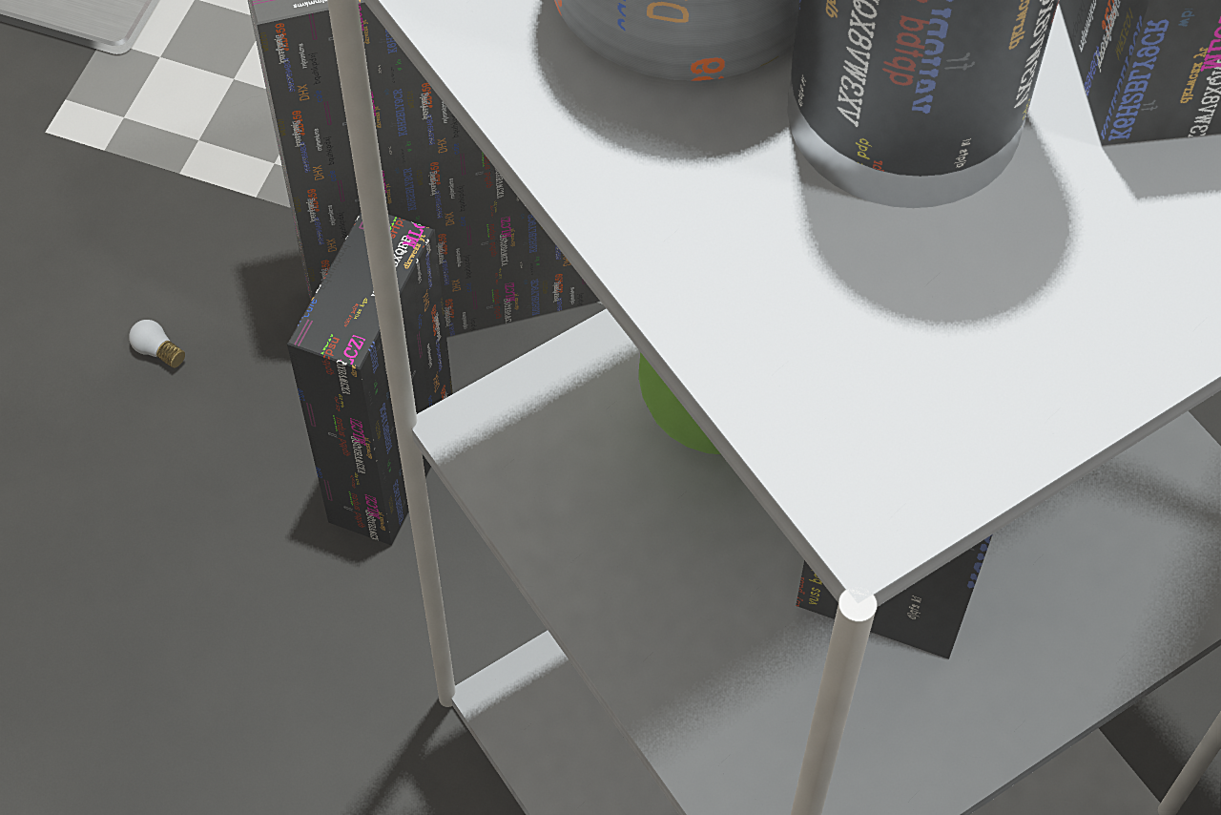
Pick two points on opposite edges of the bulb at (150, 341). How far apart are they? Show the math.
Actual size ~ 3.5 cm
Endpoints: (134, 325), (176, 367)
Apparent size = sqrt((176 - 134)**2 + (367 - 325)**2) = 59 px
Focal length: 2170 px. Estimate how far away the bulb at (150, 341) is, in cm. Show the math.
Distance = focal length * actual size / apparent size = 2170 * 3.5 / 59 = 128.7 cm
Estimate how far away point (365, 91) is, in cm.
70.6
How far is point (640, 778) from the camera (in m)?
1.12
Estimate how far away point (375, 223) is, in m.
0.77
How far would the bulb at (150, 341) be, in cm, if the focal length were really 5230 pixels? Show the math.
Distance = focal length * actual size / apparent size = 5230 * 3.5 / 59 = 310.3 cm
